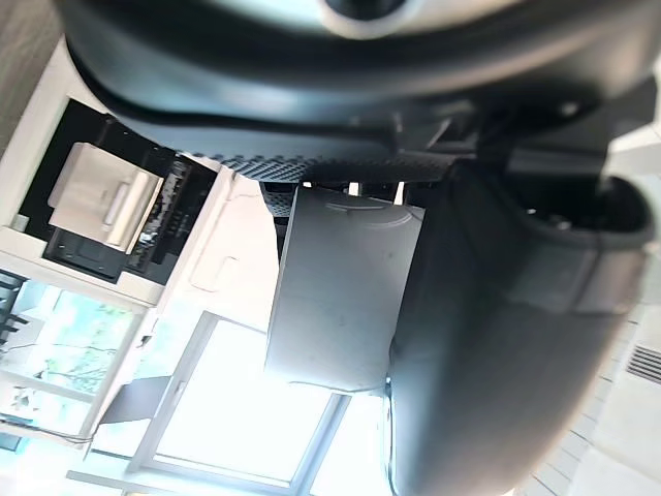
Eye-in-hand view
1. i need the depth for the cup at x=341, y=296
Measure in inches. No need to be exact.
4in.
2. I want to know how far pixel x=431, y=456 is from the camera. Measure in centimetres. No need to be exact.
6cm.
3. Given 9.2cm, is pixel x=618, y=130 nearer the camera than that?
Yes.
